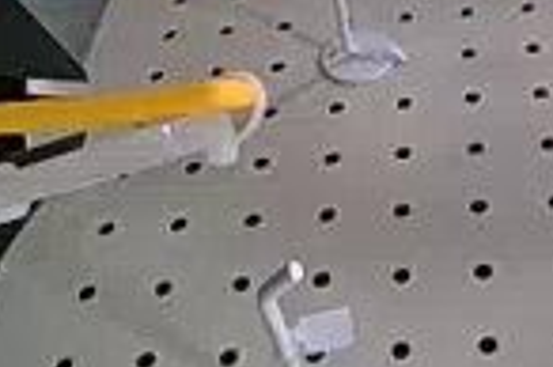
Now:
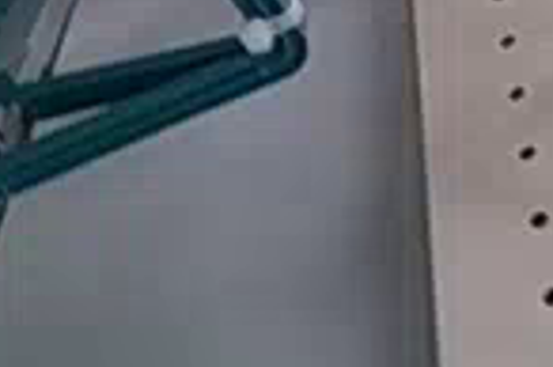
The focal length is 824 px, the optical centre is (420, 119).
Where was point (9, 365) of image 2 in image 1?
out of view
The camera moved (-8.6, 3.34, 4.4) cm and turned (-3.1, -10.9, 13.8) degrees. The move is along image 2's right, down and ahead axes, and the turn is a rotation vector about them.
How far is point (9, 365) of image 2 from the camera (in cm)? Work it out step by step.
In image 1: out of view, so can't triangulate
Depth by eye ≈ 37.4 cm
